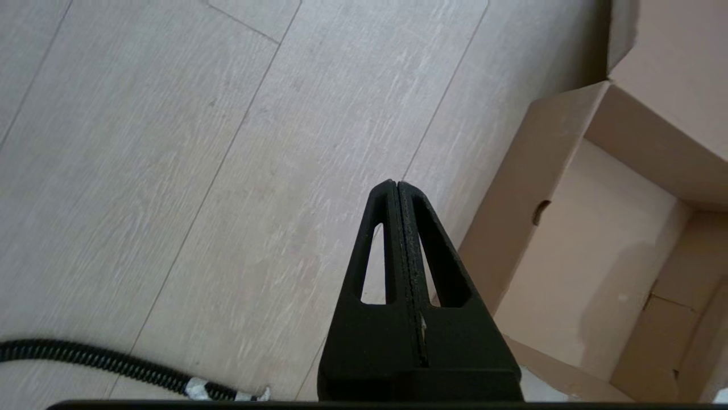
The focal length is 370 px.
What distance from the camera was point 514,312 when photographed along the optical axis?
463 mm

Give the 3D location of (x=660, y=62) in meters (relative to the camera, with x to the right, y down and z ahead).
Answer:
(0.295, -0.146, 0.363)

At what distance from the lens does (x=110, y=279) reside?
34.8 cm

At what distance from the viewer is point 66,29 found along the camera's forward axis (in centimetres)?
32.0

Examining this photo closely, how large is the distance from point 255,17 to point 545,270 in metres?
0.444

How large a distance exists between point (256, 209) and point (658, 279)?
21.88 inches

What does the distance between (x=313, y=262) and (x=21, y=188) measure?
0.882ft

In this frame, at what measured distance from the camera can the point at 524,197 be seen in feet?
1.267

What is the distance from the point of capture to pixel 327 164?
15.45 inches

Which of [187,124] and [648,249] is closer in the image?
[187,124]

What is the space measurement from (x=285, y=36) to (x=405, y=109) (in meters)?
0.145

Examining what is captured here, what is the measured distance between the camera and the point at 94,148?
0.334m

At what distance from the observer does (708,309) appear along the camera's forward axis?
45.2 cm

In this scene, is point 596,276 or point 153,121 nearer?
point 153,121

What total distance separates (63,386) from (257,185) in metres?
0.262

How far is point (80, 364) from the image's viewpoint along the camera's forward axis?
341 millimetres

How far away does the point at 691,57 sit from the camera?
1.238 ft

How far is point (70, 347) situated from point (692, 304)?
70.5 cm

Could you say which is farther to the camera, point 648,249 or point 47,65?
point 648,249

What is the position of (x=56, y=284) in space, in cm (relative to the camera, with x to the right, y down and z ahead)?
(-28.4, 6.9, 33.7)

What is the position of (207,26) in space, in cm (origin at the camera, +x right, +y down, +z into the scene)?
(-14.9, -17.5, 34.9)
